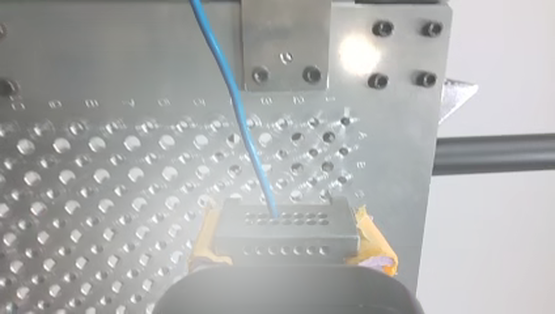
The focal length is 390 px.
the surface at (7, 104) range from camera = 22.0 centimeters.
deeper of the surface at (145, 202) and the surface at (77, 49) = The surface at (145, 202).
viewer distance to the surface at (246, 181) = 25.2 centimeters.
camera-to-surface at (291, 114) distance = 24.1 centimeters.
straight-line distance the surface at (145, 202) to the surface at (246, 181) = 6.5 centimeters.
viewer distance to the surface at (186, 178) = 24.7 centimeters.
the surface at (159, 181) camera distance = 24.5 centimeters.
